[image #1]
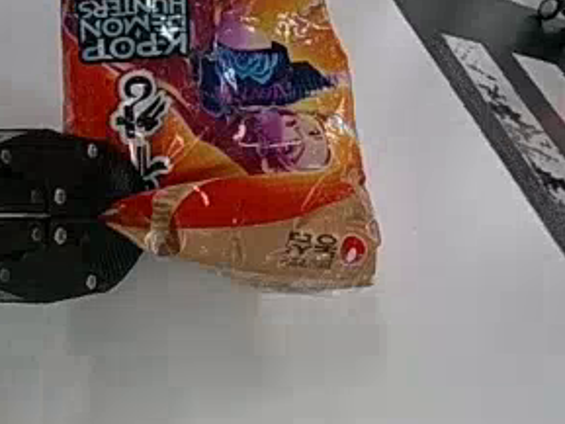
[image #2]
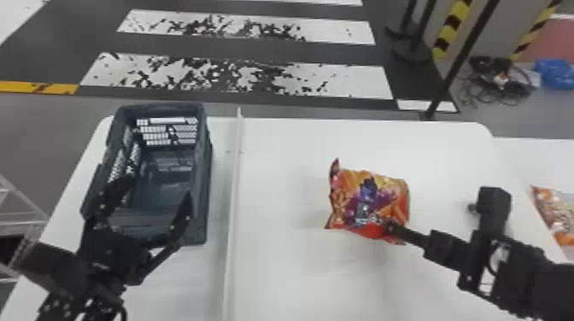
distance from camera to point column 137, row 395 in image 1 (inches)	7.5
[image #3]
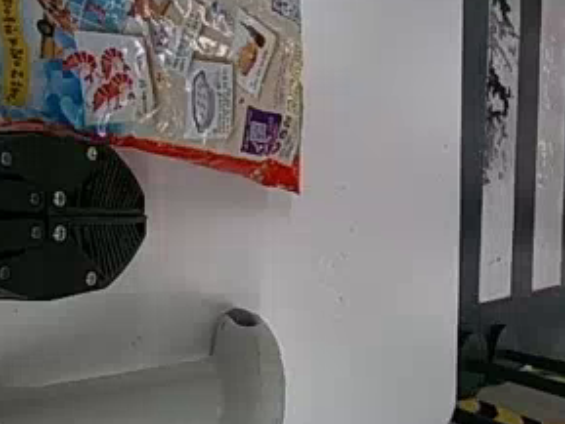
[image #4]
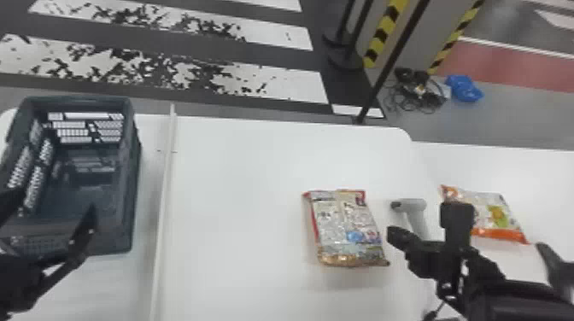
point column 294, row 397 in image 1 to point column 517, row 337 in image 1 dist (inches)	7.6
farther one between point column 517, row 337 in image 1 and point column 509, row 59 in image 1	point column 509, row 59 in image 1
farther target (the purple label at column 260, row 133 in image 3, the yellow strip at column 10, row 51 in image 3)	purple label
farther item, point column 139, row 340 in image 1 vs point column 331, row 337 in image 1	point column 331, row 337 in image 1
